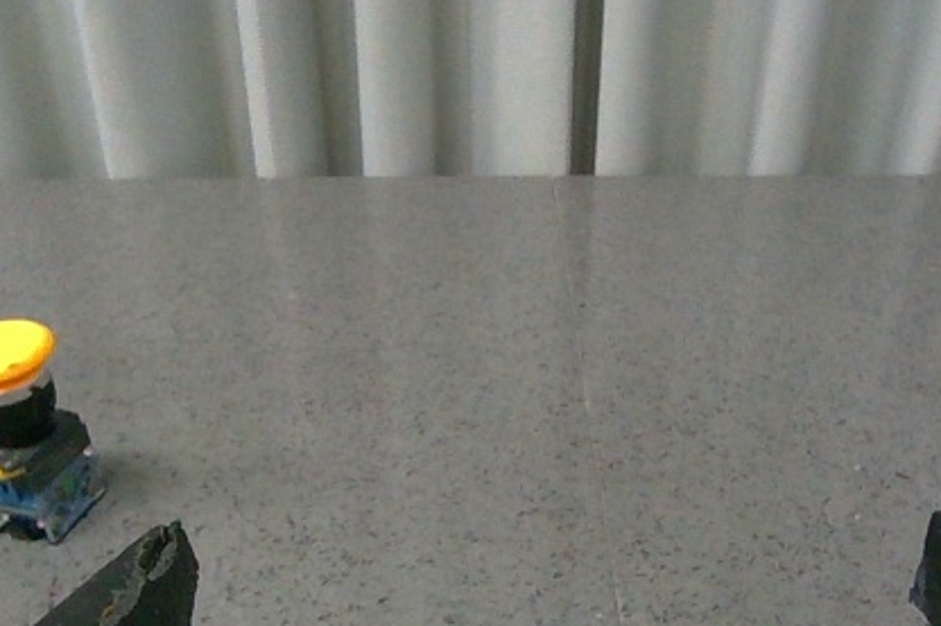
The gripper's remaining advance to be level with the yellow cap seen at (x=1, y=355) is 188 millimeters.
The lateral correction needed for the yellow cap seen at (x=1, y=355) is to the left.
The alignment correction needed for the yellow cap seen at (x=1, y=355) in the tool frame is 165 millimeters to the left and 88 millimeters down.
